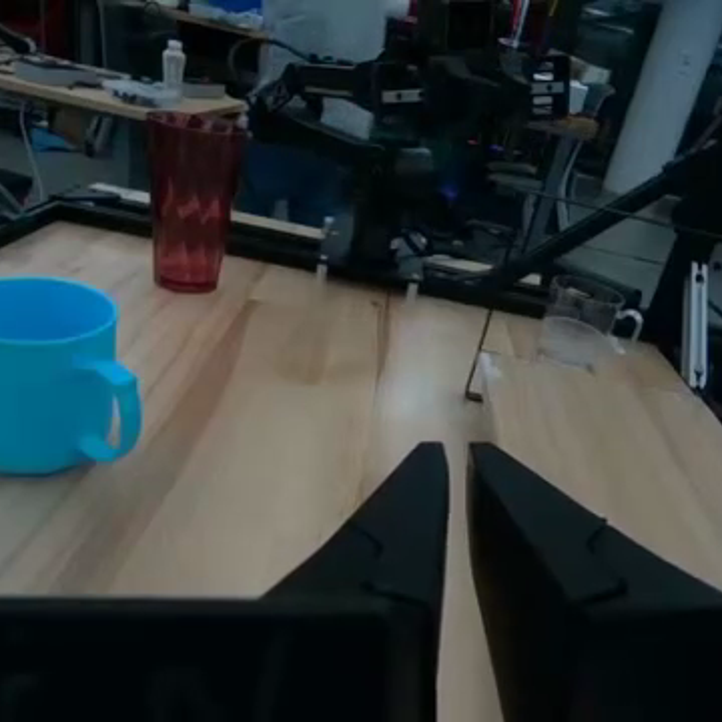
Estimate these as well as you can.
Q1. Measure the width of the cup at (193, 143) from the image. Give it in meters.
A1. Approximately 0.073 meters.

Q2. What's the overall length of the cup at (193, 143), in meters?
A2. I'd put the cup at (193, 143) at 0.163 meters.

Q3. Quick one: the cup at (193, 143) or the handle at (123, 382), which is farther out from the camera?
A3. The cup lies farther out.

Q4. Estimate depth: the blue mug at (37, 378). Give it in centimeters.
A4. It's about 33.5 centimeters away.

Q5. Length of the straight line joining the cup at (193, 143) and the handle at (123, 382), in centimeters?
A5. Looks like 31.3 centimeters.

